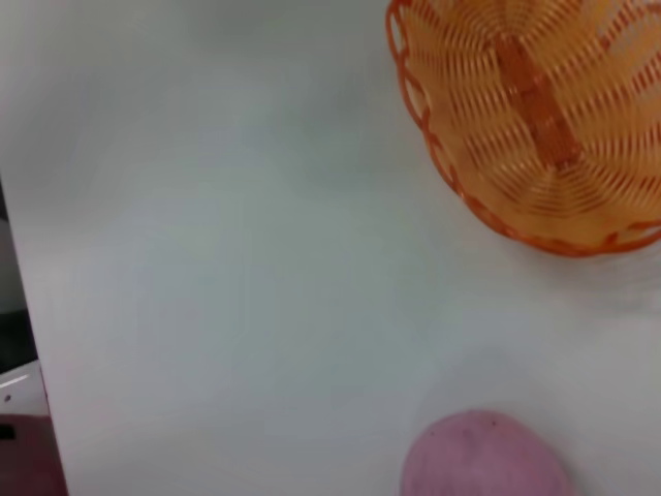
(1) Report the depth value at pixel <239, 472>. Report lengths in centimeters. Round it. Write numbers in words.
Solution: Twenty-eight centimetres.
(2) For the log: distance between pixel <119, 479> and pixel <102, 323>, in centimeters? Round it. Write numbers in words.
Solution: Seven centimetres.
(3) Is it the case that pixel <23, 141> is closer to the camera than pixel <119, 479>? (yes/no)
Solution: No.
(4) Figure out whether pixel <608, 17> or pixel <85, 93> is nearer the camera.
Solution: Pixel <608, 17>.
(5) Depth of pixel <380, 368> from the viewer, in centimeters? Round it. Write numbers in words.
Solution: Twenty-eight centimetres.
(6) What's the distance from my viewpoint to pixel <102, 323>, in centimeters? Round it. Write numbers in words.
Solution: Thirty-one centimetres.
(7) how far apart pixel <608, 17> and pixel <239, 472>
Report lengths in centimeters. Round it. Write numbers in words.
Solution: Twenty-six centimetres.
